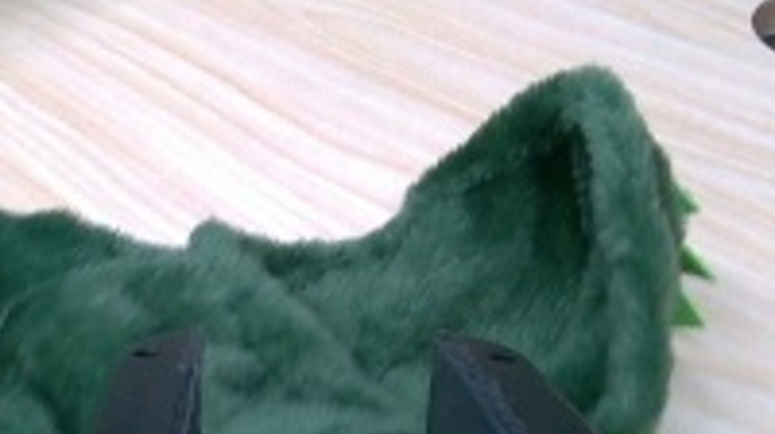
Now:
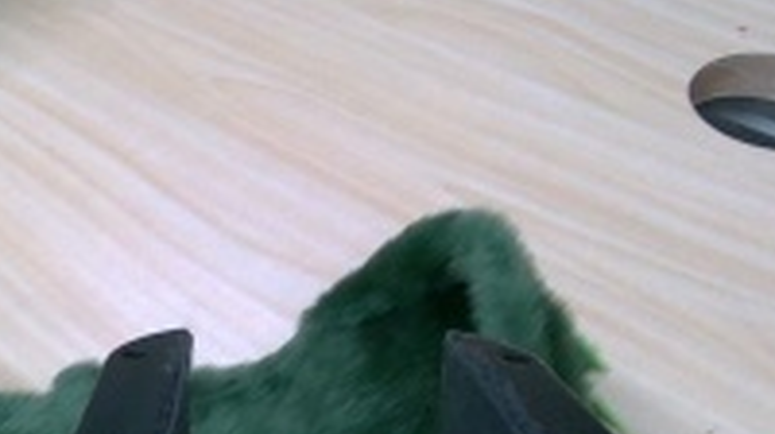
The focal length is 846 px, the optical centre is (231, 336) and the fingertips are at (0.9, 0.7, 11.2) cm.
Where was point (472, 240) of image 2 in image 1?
[582, 89]
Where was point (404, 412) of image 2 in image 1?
[503, 272]
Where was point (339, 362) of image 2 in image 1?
[445, 226]
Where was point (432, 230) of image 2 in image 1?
[541, 91]
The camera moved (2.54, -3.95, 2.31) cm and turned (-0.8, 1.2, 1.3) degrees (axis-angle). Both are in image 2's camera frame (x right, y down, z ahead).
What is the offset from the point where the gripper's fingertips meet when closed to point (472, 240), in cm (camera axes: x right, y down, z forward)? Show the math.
Match in image 1: (582, 89)
Lens distortion: small
Corrected for the turn = (582, 89) rotated by (0.8, -1.2, -1.3) degrees = (557, 71)
Shift in y = 71 - 240 = -169 px
Pixels from centre = 71 - 336 = -265 px
Depth = (focal length * move down - pixels from centre * move ahead) / shift = (846 * (-3.95) - (-265) * 2.31) / (-169) = (-3341.7 - (-612.15)) / (-169) = -2729.55 / (-169) = 16.2 cm
Right of the camera = (x - centre x) * depth / focal length = (472 - 231) * 16.2 / 846 = 4.6 cm
Down from the camera = (y - centre y) * depth / focal length = (240 - 336) * 16.2 / 846 = -1.8 cm
Offset = (right, down, depth) - fingertips = (4.6, -1.8, 16.2) - (0.9, 0.7, 11.2) = (3.7, -2.5, 5.0) cm
Between the fingers? no
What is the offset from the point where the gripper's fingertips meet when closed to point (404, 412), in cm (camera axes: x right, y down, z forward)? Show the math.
Match in image 1: (503, 272)
Lens distortion: small
Corrected for the turn = (503, 272) rotated by (0.8, -1.2, -1.3) degrees = (482, 255)
Shift in y = 255 - 412 = -157 px
Pixels from centre = 255 - 336 = -81 px
Depth = (focal length * move down - pixels from centre * move ahead) / shift = (846 * (-3.95) - (-81) * 2.31) / (-157) = (-3341.7 - (-187.11)) / (-157) = -3154.59 / (-157) = 20.1 cm
Right of the camera = (x - centre x) * depth / focal length = (404 - 231) * 20.1 / 846 = 4.1 cm
Down from the camera = (y - centre y) * depth / focal length = (412 - 336) * 20.1 / 846 = 1.8 cm
Offset = (right, down, depth) - fingertips = (4.1, 1.8, 20.1) - (0.9, 0.7, 11.2) = (3.2, 1.1, 8.9) cm
Between the fingers? no
